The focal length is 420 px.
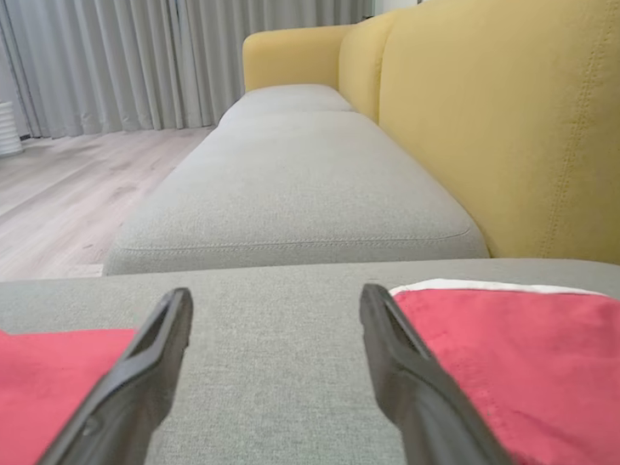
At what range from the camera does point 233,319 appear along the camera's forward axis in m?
0.32

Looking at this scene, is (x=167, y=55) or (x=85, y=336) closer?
(x=85, y=336)

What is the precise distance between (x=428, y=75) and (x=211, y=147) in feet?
1.70

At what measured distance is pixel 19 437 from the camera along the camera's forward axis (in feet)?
0.57

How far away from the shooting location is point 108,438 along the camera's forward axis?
6.2 centimetres

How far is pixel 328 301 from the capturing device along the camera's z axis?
13.66 inches

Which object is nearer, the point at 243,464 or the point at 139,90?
the point at 243,464

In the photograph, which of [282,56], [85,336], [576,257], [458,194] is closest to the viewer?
[85,336]

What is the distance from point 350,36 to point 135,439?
94.08 inches

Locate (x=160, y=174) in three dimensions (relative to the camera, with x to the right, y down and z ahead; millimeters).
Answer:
(-805, -311, 2216)

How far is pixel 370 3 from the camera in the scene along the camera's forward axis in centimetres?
334.6

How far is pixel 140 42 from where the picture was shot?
3350mm

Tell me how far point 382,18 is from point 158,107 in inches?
95.88

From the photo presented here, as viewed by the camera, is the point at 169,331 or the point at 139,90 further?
the point at 139,90

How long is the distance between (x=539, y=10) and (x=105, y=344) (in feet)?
2.00

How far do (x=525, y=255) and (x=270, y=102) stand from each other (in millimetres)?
1469

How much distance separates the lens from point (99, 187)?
2.05 meters

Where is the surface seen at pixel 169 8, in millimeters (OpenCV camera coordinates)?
(-1094, -1738, 3285)

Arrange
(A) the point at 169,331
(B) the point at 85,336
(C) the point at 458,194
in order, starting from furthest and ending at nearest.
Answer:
(C) the point at 458,194 → (B) the point at 85,336 → (A) the point at 169,331

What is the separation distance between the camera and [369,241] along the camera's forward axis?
1.868 feet

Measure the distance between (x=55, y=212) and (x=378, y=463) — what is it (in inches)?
74.12

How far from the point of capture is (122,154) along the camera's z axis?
8.928ft

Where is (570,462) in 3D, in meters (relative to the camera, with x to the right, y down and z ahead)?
(0.111, 0.098, 0.178)
